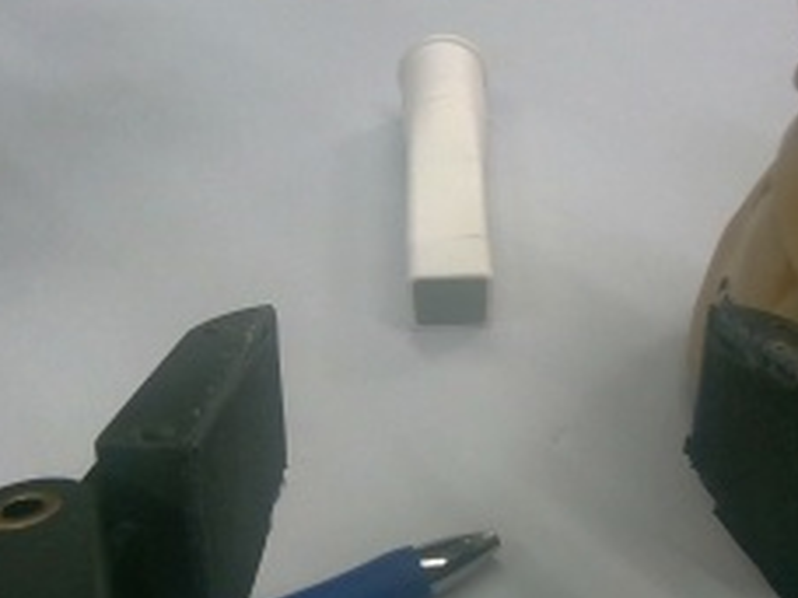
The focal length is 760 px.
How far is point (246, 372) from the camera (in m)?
0.087
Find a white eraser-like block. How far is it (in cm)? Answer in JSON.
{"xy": [449, 271], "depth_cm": 17.1}
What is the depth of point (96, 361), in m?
0.183
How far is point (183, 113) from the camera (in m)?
0.242
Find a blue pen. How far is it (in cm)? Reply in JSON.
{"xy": [383, 589], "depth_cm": 13.8}
